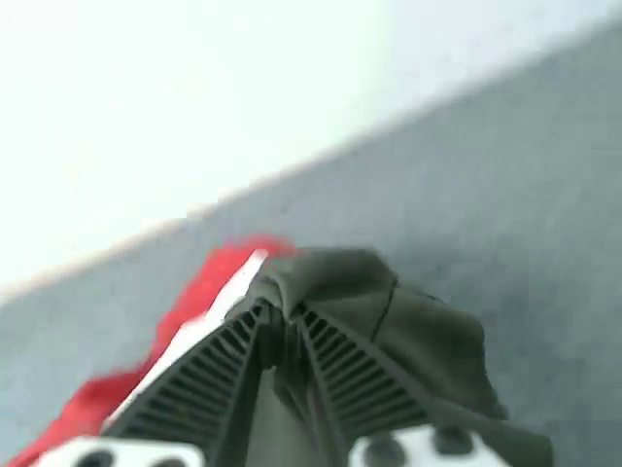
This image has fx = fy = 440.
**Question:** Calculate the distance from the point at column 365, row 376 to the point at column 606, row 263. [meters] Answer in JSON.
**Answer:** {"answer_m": 0.313}

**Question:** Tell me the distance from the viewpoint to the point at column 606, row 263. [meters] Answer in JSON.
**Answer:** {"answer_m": 0.328}

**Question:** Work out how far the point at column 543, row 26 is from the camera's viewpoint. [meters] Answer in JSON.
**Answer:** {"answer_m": 0.442}

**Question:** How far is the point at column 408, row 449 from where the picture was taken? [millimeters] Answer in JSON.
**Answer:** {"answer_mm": 72}

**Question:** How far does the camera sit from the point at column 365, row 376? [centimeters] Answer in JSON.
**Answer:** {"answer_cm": 9.6}

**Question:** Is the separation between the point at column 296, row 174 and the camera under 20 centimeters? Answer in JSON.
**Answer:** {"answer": false}

